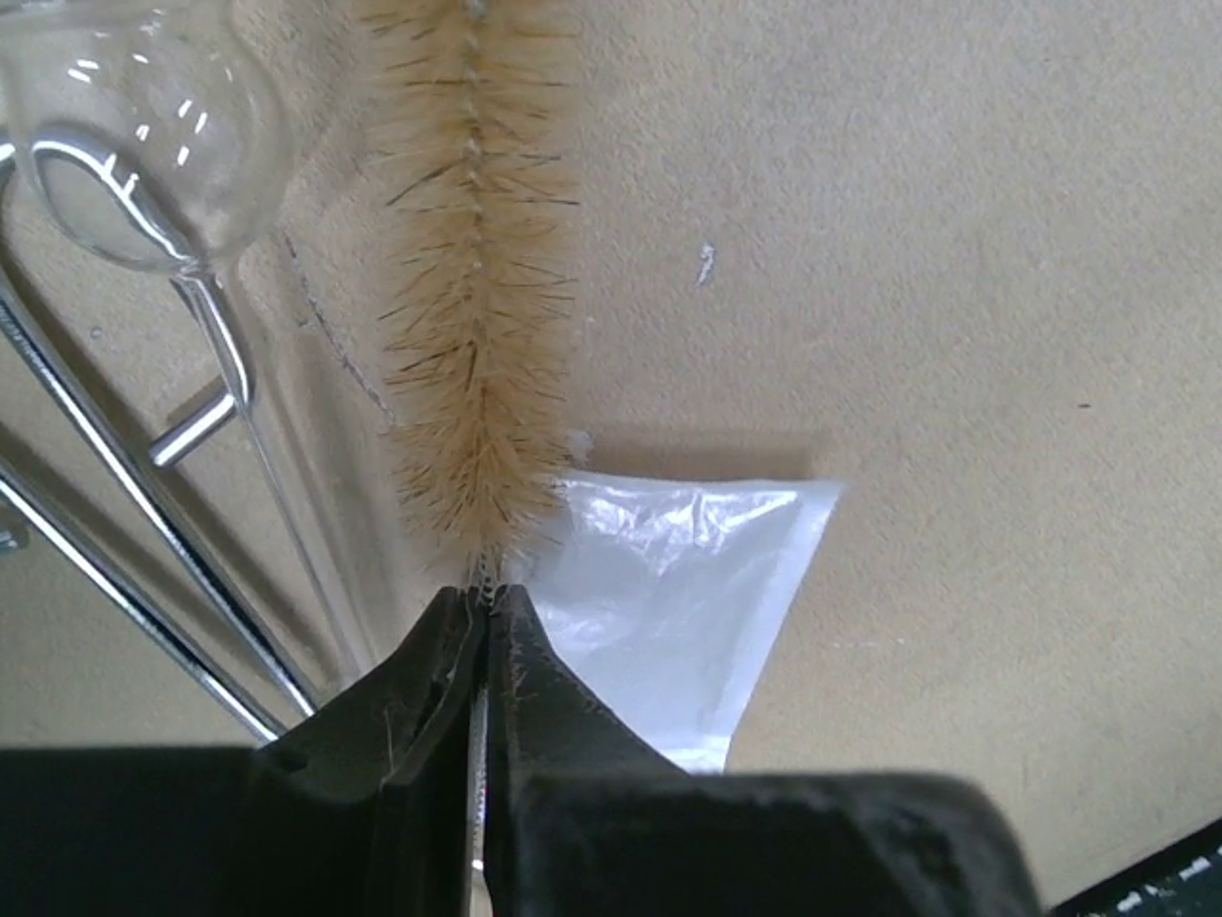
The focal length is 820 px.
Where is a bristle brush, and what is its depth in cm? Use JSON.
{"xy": [470, 81], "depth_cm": 11.1}
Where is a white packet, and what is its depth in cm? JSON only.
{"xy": [669, 568], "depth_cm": 15.9}
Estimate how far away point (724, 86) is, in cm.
11.5
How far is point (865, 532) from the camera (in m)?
0.161
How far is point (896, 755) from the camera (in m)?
0.201
